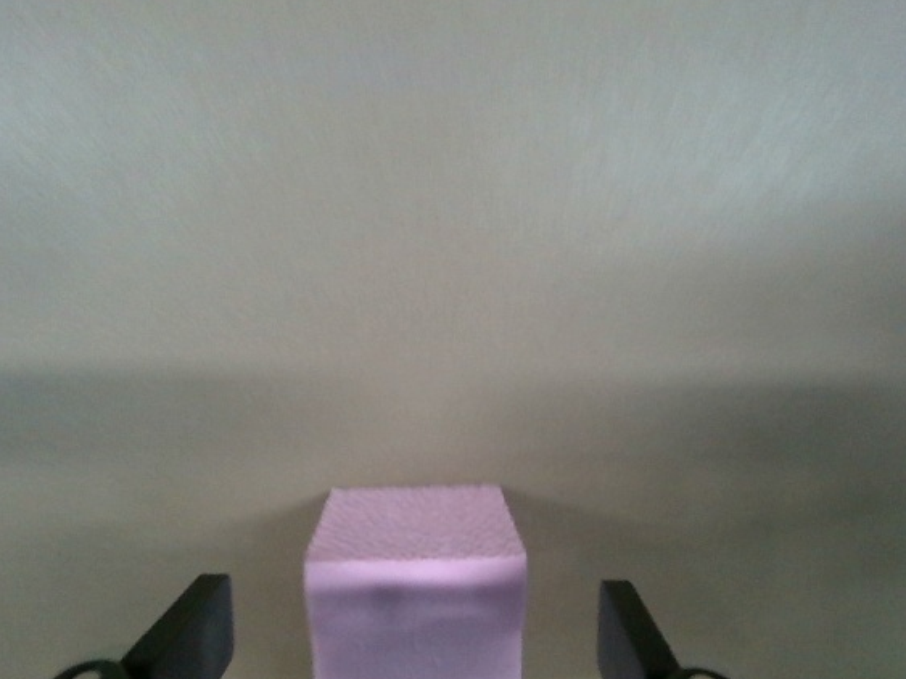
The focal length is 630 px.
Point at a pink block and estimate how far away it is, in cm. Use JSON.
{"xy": [412, 618], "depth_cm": 17.0}
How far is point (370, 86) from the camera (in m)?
0.200
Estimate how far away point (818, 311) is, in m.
0.223
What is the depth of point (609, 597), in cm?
14.0
